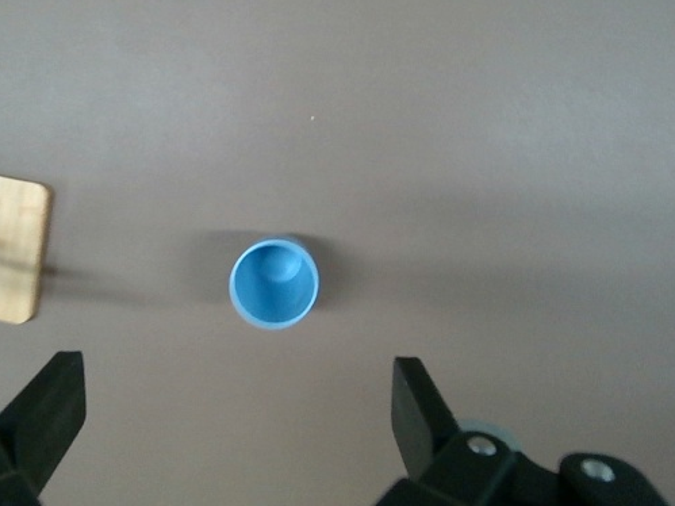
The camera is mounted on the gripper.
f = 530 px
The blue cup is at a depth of 0.571 metres.
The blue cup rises 0.093 metres from the table.
